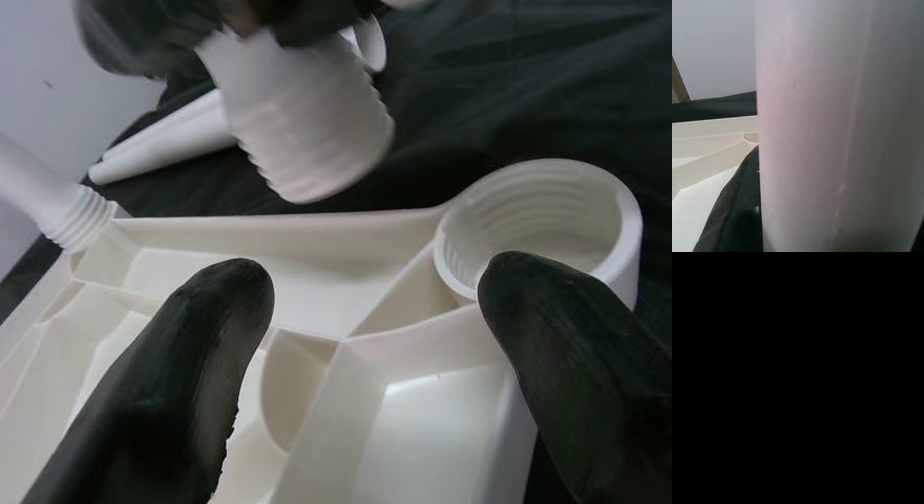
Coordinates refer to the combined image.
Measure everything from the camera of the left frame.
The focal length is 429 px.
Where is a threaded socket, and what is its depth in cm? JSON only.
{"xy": [542, 237], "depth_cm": 13.2}
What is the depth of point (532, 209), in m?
0.13
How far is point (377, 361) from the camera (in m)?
0.13
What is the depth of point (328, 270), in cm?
18.1
